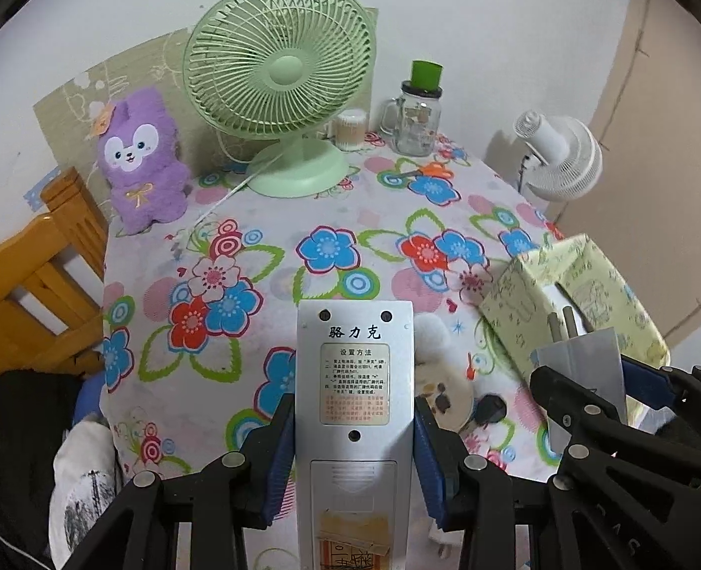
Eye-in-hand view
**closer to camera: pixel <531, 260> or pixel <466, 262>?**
pixel <531, 260>

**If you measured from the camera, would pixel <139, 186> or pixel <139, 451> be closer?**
The nearer one is pixel <139, 451>.

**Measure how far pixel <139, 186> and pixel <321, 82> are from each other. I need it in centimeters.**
About 29.0 cm apart.

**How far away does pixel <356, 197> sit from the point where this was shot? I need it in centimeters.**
Roughly 45.5 cm from the viewpoint.

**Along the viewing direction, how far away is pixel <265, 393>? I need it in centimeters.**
27.4 cm or so.

